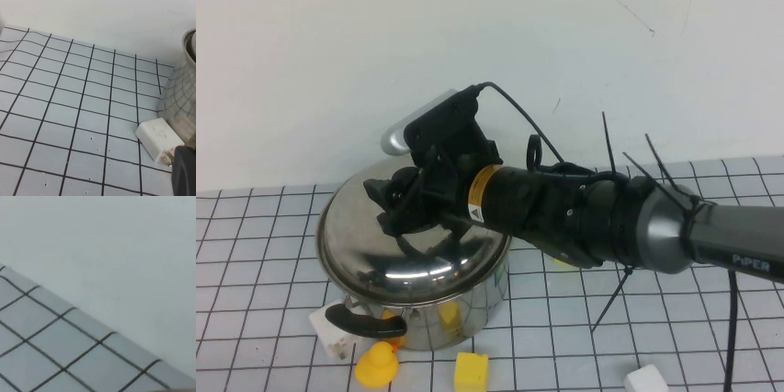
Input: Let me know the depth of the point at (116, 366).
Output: 45.6cm
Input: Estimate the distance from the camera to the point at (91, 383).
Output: 44.0cm
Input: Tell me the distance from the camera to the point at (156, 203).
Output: 39.6cm
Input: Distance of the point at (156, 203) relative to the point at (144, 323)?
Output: 10.6cm
